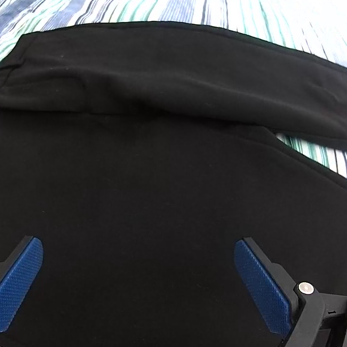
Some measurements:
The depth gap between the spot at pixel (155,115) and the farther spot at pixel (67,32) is 7.2 cm.
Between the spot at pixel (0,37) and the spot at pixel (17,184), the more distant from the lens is the spot at pixel (0,37).
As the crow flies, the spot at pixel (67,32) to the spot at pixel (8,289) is 34.7 cm.
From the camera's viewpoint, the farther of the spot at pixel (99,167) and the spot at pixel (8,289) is the spot at pixel (99,167).
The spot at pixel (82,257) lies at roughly 13.5 cm from the camera.
